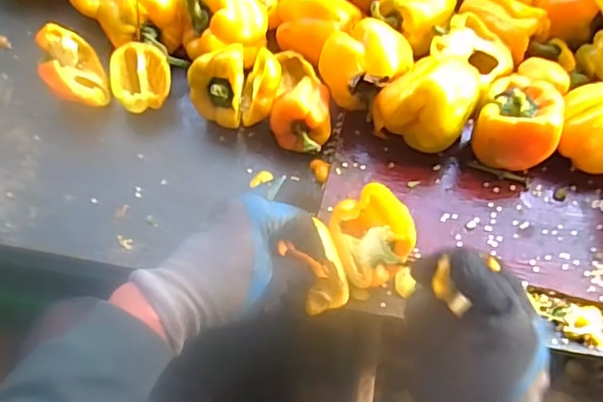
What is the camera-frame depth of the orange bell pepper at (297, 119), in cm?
54.8
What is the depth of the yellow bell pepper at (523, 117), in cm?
53.6
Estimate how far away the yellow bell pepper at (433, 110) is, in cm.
53.7
